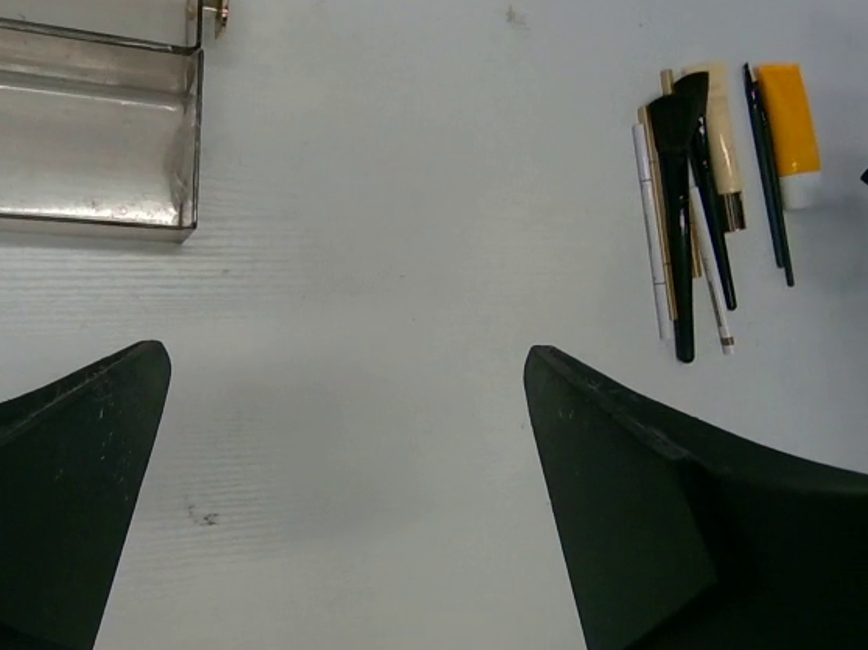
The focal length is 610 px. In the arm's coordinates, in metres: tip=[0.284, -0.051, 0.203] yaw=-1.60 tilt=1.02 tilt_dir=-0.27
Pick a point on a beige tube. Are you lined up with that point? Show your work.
Beige tube: at (719, 106)
Where the gripper would land if it went straight down: (229, 348)
Offset right in the image ≈ 0.340 m
Offset up in the image ≈ 0.175 m
Image right, in the arm's axes = (cos(yaw), sin(yaw)) = (cos(-1.60), sin(-1.60)) = (-0.029, -1.000)
Image up, in the arm's axes = (-sin(yaw), cos(yaw)) = (1.000, -0.029)
Move = offset right × image right + offset up × image up = 0.340 × (-0.029, -1.000) + 0.175 × (1.000, -0.029) = (0.165, -0.345) m
New position = tip + move = (0.284, -0.051) + (0.165, -0.345) = (0.449, -0.396) m
Distance to move = √(0.165² + (-0.345)²) = 0.382 m
Lined up (within 0.02 m)? 0.382 ≥ 0.02, so no
